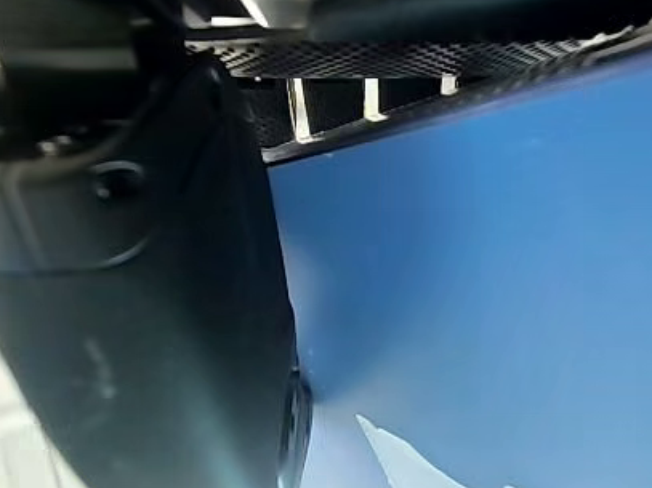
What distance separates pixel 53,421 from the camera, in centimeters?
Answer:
approximately 7.1 cm
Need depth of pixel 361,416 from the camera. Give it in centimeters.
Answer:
approximately 10.4 cm
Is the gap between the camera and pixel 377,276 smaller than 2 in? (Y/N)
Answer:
N
